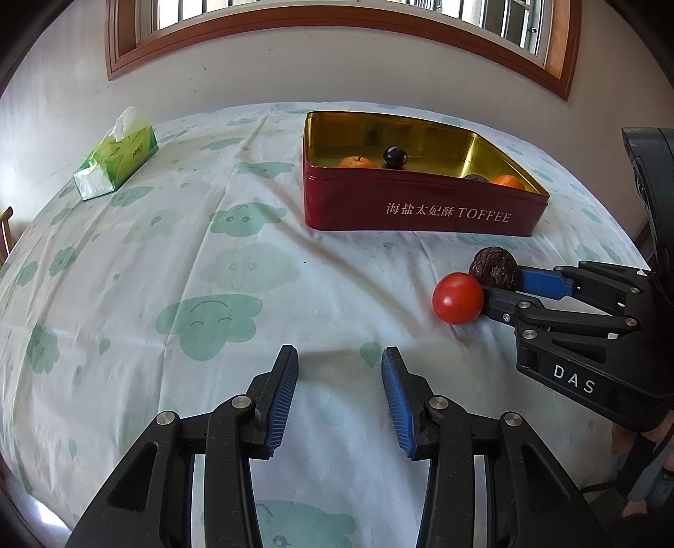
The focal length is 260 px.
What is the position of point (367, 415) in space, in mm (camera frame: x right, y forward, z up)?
(14, 111, -61)

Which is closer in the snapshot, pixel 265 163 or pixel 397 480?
pixel 397 480

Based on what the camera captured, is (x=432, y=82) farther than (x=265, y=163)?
Yes

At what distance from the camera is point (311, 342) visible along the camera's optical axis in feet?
0.442

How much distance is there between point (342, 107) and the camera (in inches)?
18.11

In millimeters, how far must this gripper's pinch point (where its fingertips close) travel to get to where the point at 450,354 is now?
63

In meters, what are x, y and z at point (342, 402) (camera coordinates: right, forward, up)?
(0.002, 0.115, -0.056)

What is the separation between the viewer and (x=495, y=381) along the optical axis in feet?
0.401

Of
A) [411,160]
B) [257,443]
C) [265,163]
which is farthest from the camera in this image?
[411,160]

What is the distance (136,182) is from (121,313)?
0.770 feet

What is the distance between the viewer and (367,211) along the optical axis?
0.184 metres

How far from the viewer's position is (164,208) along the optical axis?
21.0 cm

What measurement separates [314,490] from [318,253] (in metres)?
0.142

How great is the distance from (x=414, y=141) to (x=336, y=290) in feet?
0.878

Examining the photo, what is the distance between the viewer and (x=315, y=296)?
153 mm

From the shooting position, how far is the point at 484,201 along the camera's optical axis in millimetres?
181

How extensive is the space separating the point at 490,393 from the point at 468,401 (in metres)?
0.016

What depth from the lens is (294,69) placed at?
0.505 metres

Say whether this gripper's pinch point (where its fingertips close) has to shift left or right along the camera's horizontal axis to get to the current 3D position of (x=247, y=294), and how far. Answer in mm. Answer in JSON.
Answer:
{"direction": "left", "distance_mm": 56}

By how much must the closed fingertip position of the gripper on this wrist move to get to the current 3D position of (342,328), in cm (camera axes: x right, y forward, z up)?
(0.2, 1.0, 1.1)

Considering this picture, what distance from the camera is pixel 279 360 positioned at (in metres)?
0.105

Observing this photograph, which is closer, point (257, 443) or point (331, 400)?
point (257, 443)

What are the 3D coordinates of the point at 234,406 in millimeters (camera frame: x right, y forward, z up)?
(-34, 72, -39)

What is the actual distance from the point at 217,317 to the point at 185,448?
0.295 ft

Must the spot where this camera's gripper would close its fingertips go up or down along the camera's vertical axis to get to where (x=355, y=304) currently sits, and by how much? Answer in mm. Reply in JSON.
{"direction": "up", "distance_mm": 24}

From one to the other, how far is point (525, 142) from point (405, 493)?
84.4 cm

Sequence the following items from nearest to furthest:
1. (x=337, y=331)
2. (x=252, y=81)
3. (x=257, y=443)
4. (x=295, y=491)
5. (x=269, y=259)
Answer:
1. (x=257, y=443)
2. (x=295, y=491)
3. (x=337, y=331)
4. (x=269, y=259)
5. (x=252, y=81)
